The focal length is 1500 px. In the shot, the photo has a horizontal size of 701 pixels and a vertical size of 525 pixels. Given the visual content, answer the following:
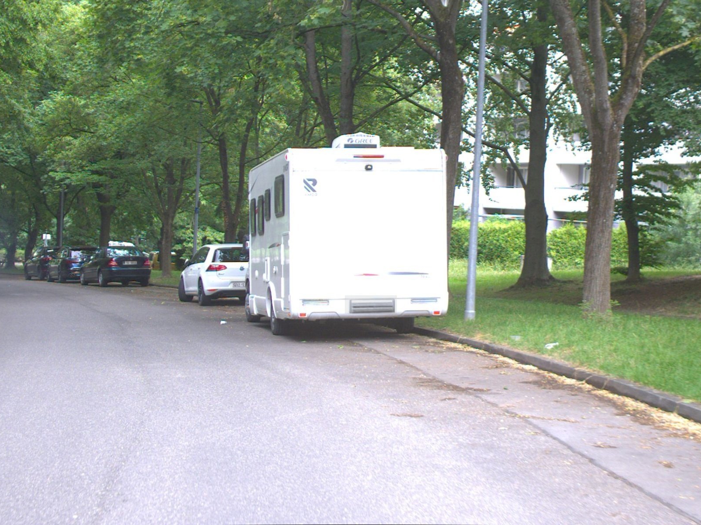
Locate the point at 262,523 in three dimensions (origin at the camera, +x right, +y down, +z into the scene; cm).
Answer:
(-48, 140, 810)

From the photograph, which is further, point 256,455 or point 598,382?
point 598,382

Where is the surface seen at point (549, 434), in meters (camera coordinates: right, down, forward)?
(1.56, 1.34, 11.77)

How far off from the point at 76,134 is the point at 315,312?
3401cm

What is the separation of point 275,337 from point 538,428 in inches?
429

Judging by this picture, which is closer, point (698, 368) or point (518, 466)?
point (518, 466)

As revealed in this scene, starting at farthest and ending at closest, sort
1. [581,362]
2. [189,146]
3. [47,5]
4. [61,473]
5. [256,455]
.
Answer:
[189,146] → [47,5] → [581,362] → [256,455] → [61,473]

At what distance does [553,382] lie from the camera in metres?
15.8

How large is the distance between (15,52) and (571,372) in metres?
23.7

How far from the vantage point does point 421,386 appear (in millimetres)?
15450

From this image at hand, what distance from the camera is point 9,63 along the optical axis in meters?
41.4

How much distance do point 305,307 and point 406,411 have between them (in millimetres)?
8007

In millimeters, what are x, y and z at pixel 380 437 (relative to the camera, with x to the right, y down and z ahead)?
(226, 1335, 11500)

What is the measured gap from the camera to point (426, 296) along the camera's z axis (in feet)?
70.3

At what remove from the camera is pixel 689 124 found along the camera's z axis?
34.3m

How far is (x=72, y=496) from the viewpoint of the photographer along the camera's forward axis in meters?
8.95

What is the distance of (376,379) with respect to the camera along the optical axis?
16.3 meters

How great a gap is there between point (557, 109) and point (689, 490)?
1409 inches

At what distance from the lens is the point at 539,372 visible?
16922 mm

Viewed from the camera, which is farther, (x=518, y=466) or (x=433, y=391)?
(x=433, y=391)

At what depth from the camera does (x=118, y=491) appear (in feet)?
29.8

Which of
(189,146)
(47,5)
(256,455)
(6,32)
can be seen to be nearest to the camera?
(256,455)

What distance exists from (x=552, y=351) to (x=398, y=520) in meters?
9.75
